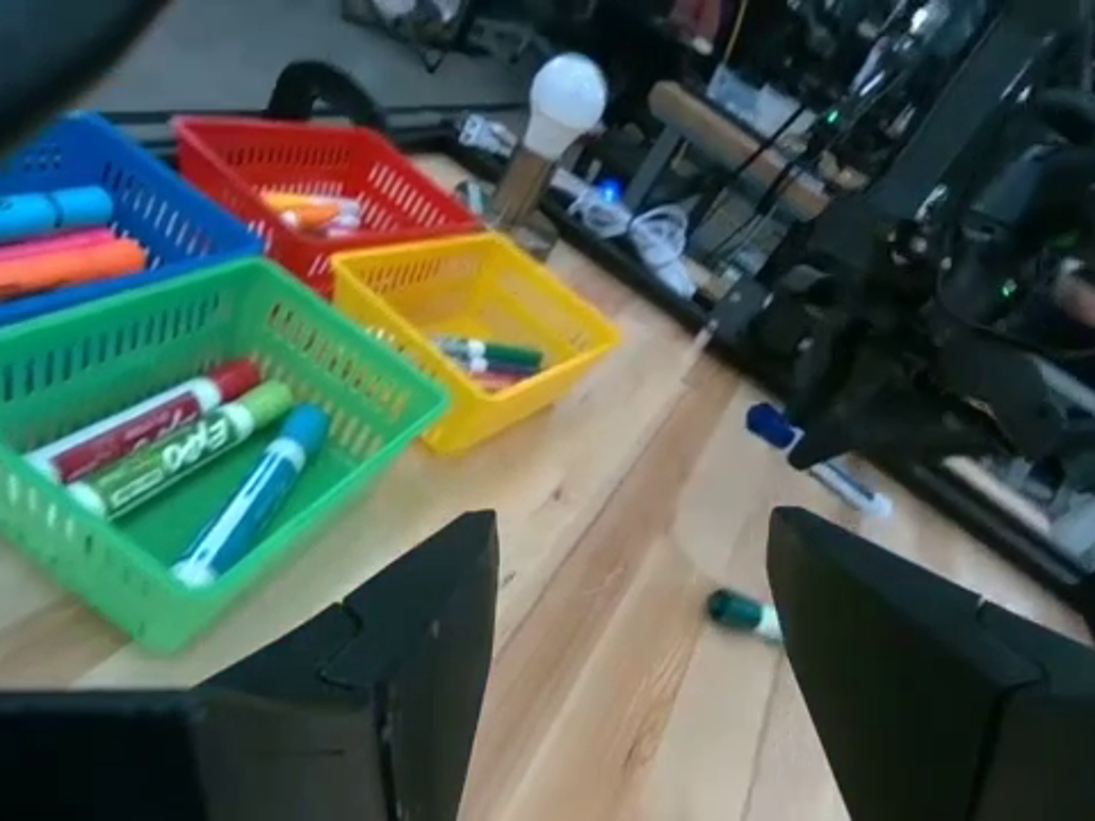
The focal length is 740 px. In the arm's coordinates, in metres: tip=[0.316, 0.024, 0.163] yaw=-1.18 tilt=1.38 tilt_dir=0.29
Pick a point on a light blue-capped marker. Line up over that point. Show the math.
Light blue-capped marker: pixel (226, 539)
Where the gripper would land: below the image
Offset right in the image ≈ -0.073 m
Offset up in the image ≈ 0.117 m
Image right, in the arm's axes = (cos(yaw), sin(yaw)) = (cos(-1.18), sin(-1.18)) = (0.381, -0.925)
Image up, in the arm's axes = (-sin(yaw), cos(yaw)) = (0.925, 0.381)
Move = offset right × image right + offset up × image up = -0.073 × (0.381, -0.925) + 0.117 × (0.925, 0.381) = (0.080, 0.112) m
New position = tip + move = (0.316, 0.024) + (0.080, 0.112) = (0.396, 0.136) m
Length of the move = √(0.080² + 0.112²) = 0.138 m
Lined up to begin with (within 0.02 m)? 0.138 ≥ 0.02, so no
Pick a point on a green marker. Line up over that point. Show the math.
Green marker: pixel (149, 470)
Where the gripper would land: below the image
Offset right in the image ≈ -0.108 m
Offset up in the image ≈ 0.132 m
Image right, in the arm's axes = (cos(yaw), sin(yaw)) = (cos(-1.18), sin(-1.18)) = (0.381, -0.925)
Image up, in the arm's axes = (-sin(yaw), cos(yaw)) = (0.925, 0.381)
Move = offset right × image right + offset up × image up = -0.108 × (0.381, -0.925) + 0.132 × (0.925, 0.381) = (0.081, 0.150) m
New position = tip + move = (0.316, 0.024) + (0.081, 0.150) = (0.397, 0.174) m
Length of the move = √(0.081² + 0.150²) = 0.170 m
Lined up to begin with (within 0.02 m)? 0.170 ≥ 0.02, so no
